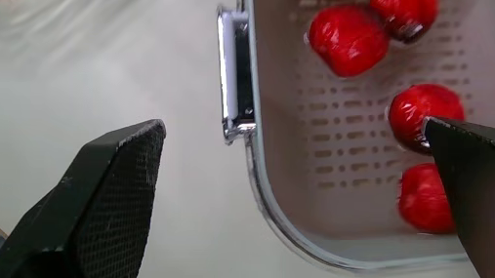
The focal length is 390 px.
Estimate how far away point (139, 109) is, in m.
0.207
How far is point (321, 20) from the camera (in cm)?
17.1
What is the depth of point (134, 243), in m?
0.076
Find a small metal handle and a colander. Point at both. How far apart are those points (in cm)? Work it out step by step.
Small metal handle: at (237, 123), depth ≈ 13.2 cm
Colander: at (326, 162), depth ≈ 18.2 cm
Offset in the image plane ≈ 4.5 cm
Depth offset = 18.2 - 13.2 = 5.0 cm
Distance = sqrt(offset in the image plane^2 + depth offset^2) = sqrt(4.5^2 + 5.0^2) = 6.7 cm
